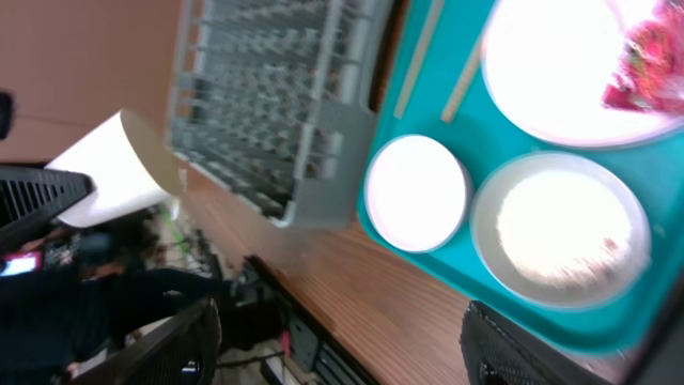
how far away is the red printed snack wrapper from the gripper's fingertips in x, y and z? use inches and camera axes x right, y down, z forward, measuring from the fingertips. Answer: (9.1, -4.4, 6.5)
